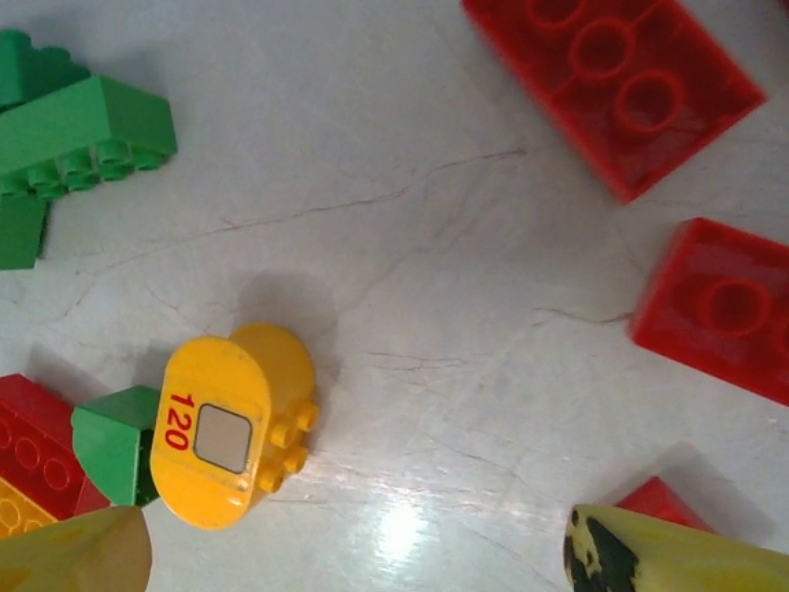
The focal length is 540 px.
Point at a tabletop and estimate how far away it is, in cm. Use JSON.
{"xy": [463, 274], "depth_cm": 16.1}
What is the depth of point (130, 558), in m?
0.087
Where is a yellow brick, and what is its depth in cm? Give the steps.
Location: (230, 432)
Endpoints: (216, 529), (254, 326)
Span in the image = √((254 - 216)² + (529 - 326)²) = 207 px
Physical span ≈ 6.5 cm
Depth = focal length · physical span / span in the image = 540 · 6.5 / 207 = 17.0 cm
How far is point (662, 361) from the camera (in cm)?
14.5
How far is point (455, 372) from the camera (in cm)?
16.6
